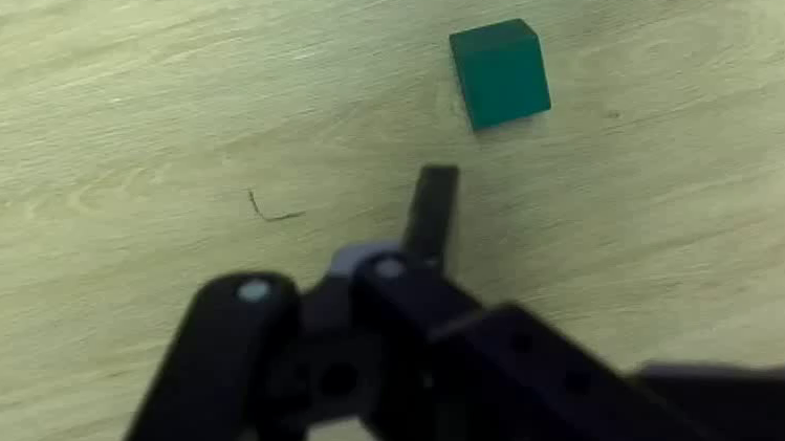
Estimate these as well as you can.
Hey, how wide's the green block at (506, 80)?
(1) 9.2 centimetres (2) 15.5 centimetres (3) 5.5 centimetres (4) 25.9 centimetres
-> (3) 5.5 centimetres
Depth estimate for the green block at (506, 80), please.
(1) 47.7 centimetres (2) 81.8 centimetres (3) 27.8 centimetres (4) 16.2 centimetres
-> (1) 47.7 centimetres
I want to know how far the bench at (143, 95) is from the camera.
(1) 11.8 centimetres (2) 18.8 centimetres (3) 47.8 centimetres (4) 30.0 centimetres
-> (3) 47.8 centimetres
